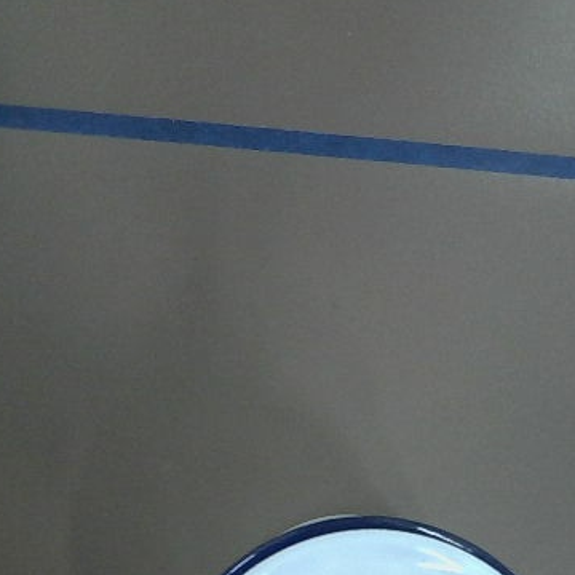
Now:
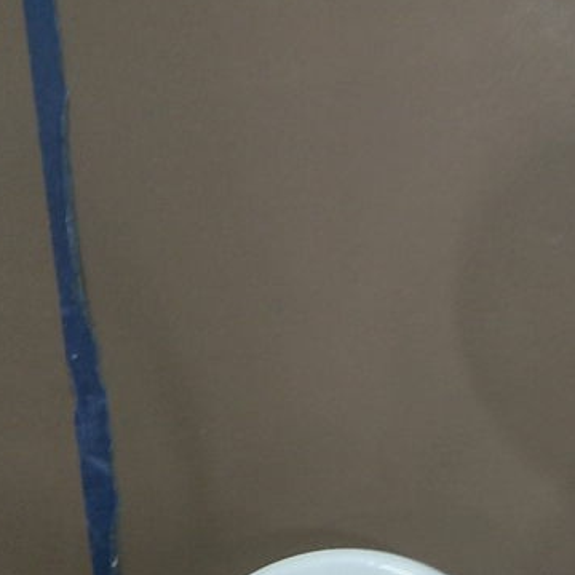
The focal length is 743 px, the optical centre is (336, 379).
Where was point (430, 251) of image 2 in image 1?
[67, 457]
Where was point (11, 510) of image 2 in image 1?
out of view
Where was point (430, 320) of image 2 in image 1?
[51, 509]
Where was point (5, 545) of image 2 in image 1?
out of view
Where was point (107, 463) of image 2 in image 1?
out of view
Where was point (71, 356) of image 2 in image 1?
out of view
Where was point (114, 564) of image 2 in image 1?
out of view
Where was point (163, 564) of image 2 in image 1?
out of view
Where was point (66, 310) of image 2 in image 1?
out of view
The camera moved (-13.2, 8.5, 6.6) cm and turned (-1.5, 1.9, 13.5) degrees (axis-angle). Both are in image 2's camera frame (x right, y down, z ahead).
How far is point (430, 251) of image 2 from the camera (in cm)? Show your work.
Match in image 1: (67, 457)
Lens distortion: small
Without the rotation = (67, 457) rotated by (1.5, -1.9, -13.5) degrees = (64, 502)
Shift in x = 64 - 430 = -366 px
Pixels from centre = 64 - 336 = -272 px
Depth = (focal length * move right - pixels from centre * move ahead) / shift = (743 * (-13.2) - (-272) * 6.6) / (-366) = (-9807.6 - (-1795.2)) / (-366) = -8012.4 / (-366) = 21.9 cm
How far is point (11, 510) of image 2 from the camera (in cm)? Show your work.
Match in image 1: out of view, so can't triangulate
Depth ≈ 20.4 cm
